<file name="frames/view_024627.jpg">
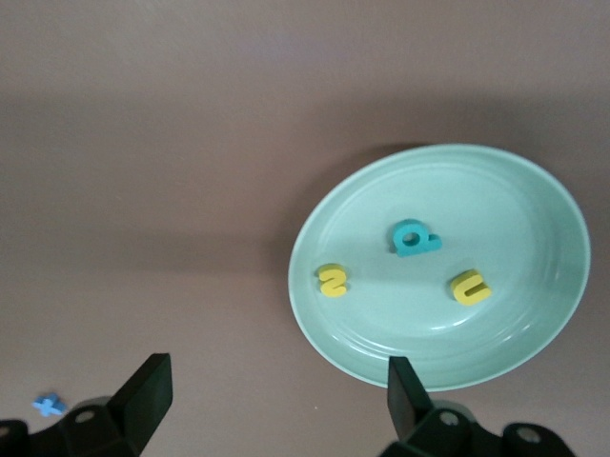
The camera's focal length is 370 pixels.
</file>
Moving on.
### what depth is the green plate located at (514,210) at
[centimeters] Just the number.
24.5

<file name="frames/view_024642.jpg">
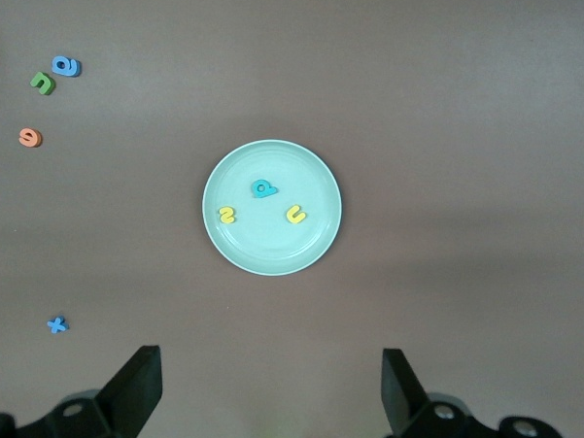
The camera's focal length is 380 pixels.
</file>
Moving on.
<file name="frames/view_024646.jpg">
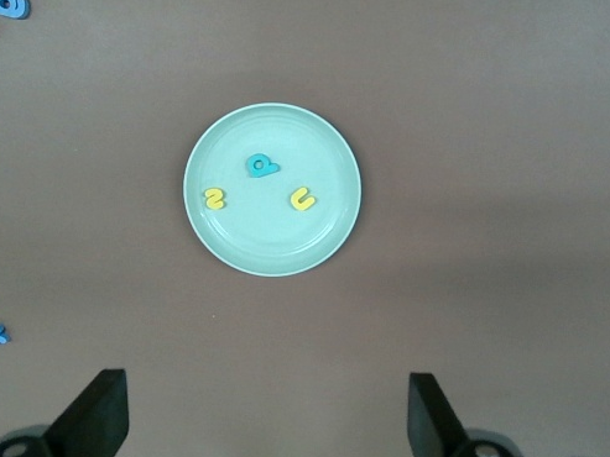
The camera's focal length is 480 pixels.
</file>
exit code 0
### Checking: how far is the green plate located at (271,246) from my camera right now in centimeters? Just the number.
57.4

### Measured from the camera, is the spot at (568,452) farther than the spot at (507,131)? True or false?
True

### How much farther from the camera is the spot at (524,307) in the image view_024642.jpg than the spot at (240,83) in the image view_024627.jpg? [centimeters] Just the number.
35.4

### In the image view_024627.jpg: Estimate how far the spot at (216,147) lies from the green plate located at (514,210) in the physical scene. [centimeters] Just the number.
20.7

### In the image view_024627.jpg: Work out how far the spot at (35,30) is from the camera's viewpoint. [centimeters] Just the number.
23.2

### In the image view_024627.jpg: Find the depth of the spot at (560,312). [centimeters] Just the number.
25.9

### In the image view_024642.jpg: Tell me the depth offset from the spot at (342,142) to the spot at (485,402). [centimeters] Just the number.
8.7

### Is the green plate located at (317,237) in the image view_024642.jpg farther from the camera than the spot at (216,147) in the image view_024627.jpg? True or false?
True

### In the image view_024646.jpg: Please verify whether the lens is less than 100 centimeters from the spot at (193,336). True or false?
True

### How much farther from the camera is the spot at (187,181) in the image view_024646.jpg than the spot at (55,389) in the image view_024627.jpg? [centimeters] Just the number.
15.9

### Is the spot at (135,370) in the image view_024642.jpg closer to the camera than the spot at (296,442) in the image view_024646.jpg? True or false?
True

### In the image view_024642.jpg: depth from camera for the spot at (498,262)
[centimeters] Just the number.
57.4

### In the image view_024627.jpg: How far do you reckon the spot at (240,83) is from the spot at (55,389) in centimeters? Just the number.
36.7

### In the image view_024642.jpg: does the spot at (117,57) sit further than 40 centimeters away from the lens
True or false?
True

